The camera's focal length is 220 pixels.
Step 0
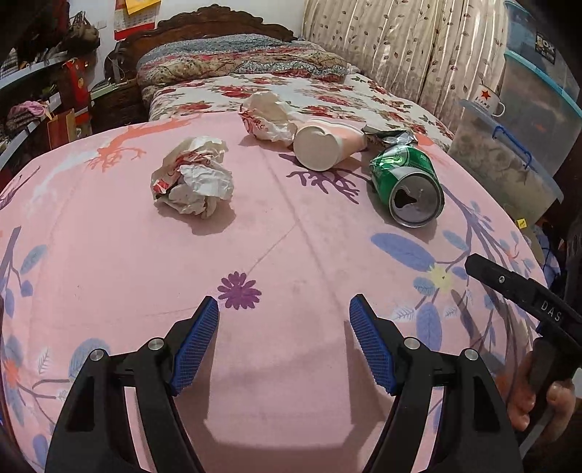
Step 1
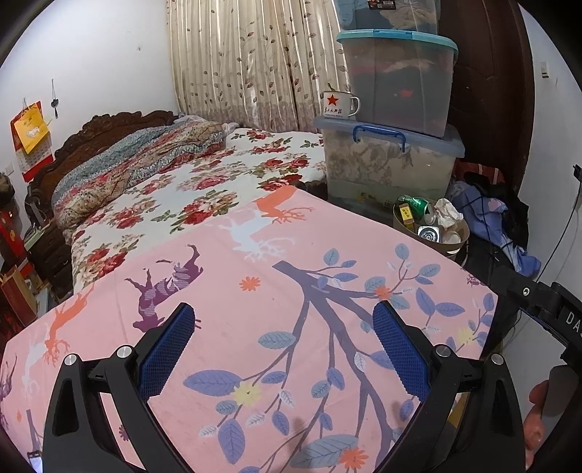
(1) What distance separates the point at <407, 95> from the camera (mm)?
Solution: 461 millimeters, roughly.
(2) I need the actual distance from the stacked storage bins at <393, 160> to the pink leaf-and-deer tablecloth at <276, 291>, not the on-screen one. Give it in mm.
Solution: 492 millimeters
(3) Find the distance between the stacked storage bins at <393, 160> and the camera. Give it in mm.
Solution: Approximately 548 millimeters.
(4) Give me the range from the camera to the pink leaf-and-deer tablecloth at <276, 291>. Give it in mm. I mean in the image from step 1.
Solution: I'd estimate 334 millimeters.
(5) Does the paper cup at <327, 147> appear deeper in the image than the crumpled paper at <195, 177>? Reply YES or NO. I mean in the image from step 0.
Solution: YES
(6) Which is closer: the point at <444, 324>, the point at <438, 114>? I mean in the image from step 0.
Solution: The nearer one is the point at <444, 324>.
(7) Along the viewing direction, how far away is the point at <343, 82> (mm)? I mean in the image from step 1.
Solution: The depth is 1003 millimeters.
